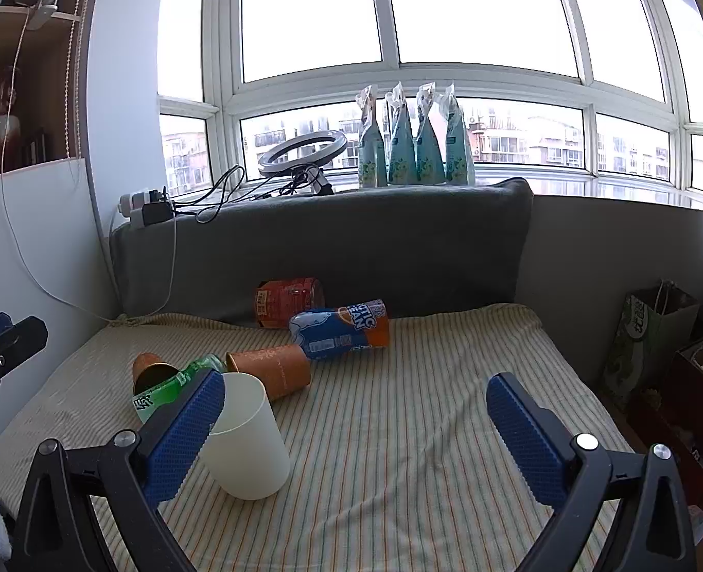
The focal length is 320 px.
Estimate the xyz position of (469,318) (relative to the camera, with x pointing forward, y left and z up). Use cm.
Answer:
(44.3, -17.4, -4.7)

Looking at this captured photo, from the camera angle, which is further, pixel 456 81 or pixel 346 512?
pixel 456 81

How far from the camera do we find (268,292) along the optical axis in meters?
0.472

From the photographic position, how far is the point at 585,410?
0.786ft

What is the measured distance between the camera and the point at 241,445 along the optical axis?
0.621 feet

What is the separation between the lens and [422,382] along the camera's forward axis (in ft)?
1.126

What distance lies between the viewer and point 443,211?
46.5cm

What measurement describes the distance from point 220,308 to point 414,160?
1.579 ft

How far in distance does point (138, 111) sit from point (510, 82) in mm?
1301

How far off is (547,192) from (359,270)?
34.5 centimetres

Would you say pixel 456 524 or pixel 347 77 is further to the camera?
pixel 347 77

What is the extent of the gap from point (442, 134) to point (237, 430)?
0.652 metres

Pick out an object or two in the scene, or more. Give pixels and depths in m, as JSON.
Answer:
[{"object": "grey padded headboard", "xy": [326, 251], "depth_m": 0.500}, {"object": "bed", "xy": [403, 447], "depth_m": 0.261}]

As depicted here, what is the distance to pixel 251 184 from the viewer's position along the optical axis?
1.212m

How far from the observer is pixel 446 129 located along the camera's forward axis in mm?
589

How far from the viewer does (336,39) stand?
985mm

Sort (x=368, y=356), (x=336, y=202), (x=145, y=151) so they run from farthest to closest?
(x=145, y=151) > (x=336, y=202) > (x=368, y=356)

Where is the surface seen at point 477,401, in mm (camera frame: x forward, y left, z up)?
(299, -132, -121)
